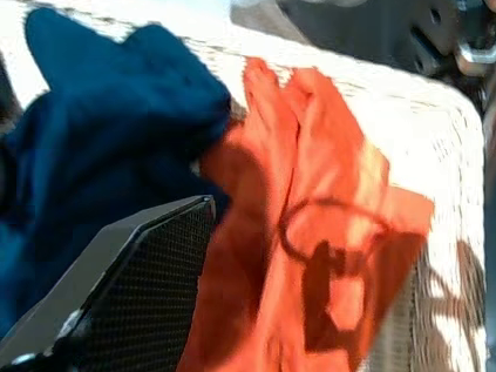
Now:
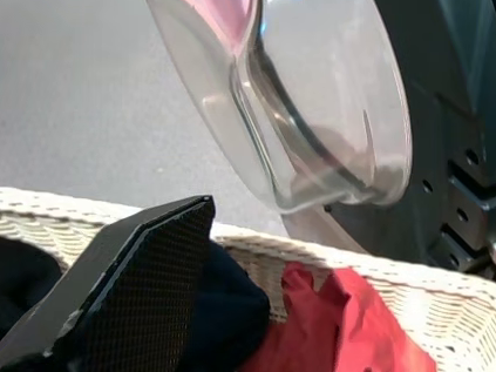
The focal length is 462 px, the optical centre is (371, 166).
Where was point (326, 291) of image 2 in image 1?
[289, 90]
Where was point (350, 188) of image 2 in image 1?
out of view
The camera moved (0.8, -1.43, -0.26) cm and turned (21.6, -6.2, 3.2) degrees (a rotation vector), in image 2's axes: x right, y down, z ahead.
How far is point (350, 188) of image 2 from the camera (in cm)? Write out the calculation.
Match in image 1: out of view, so can't triangulate
Depth by eye ≈ 28.3 cm
